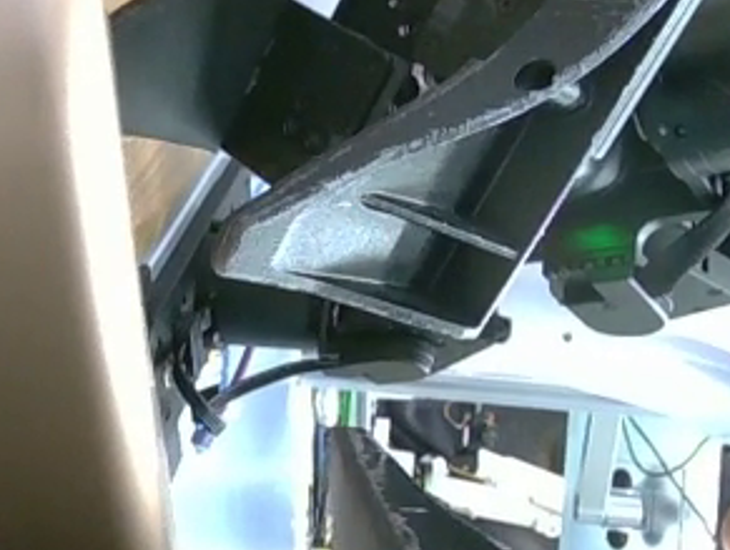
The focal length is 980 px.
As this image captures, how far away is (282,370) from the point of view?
53.4cm

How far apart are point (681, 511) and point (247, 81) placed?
3.283 feet

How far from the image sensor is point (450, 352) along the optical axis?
1.650 feet

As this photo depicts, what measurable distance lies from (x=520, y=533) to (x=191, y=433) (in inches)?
47.11

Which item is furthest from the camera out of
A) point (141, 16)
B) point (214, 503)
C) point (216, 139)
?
point (214, 503)

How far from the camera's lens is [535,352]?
509 millimetres

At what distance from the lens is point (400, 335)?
49.1 centimetres

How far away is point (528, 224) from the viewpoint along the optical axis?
0.727 feet

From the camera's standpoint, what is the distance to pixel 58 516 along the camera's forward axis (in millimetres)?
62

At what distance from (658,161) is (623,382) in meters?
0.20

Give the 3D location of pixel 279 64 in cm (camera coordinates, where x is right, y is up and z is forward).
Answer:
(-2.4, 5.9, 27.7)

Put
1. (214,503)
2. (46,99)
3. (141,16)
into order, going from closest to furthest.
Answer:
(46,99) < (141,16) < (214,503)

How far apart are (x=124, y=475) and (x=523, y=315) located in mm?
440

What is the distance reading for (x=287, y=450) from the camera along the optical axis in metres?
0.88

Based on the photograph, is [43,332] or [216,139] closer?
[43,332]

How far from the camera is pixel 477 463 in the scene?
1612mm

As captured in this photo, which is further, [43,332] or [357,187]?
[357,187]

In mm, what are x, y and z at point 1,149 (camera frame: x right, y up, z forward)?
(-20, 7, 52)

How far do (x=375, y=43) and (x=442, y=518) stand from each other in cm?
18.1

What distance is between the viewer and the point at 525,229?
0.727 ft

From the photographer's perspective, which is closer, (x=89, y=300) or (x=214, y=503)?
(x=89, y=300)

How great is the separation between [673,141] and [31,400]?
0.28 meters

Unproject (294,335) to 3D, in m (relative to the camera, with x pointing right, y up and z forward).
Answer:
(-0.037, -0.031, 0.505)
